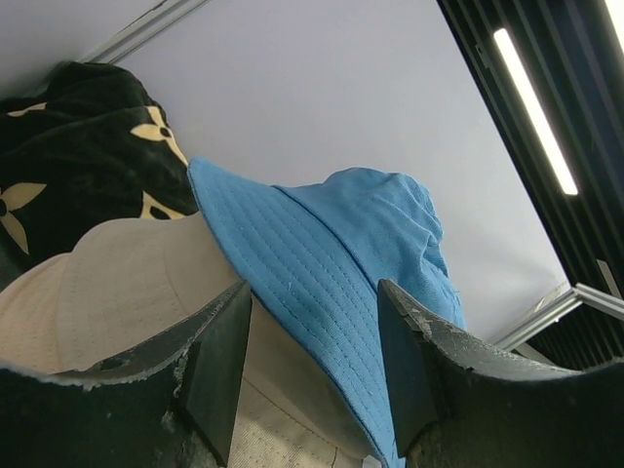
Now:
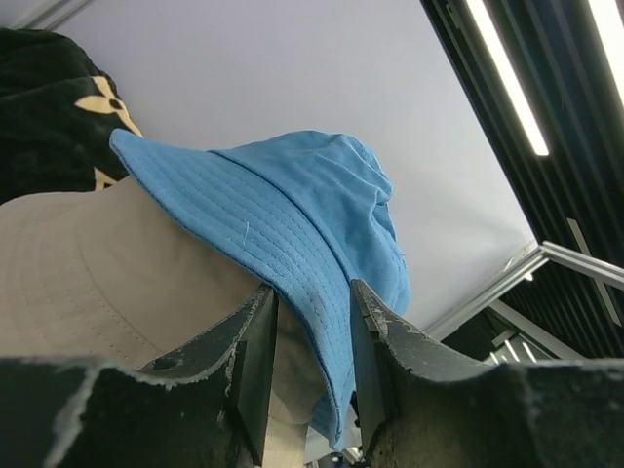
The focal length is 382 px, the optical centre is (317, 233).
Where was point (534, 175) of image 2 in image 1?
[562, 213]
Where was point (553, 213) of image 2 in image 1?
[581, 252]
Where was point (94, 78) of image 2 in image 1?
[148, 108]
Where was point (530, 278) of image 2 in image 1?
[560, 321]
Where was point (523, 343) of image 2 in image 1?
hidden
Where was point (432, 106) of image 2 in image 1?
[465, 144]
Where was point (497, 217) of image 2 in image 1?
[528, 256]
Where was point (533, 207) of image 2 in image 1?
[560, 245]
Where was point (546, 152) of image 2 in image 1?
[575, 191]
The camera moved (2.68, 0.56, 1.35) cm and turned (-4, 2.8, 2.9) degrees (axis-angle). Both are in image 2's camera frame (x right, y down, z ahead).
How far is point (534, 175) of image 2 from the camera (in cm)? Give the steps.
In image 1: (562, 213)
Lens distortion: small
Corrected for the turn = (562, 213) rotated by (4, -2.8, -2.9) degrees = (536, 175)
Shift in x = 536 - 534 = 2 px, too small to triangulate
Depth ≈ 280.2 cm
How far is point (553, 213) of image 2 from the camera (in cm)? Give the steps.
In image 1: (581, 252)
Lens distortion: small
Corrected for the turn = (581, 252) rotated by (4, -2.8, -2.9) degrees = (554, 213)
Shift in x = 554 - 553 = 1 px, too small to triangulate
Depth ≈ 296.9 cm
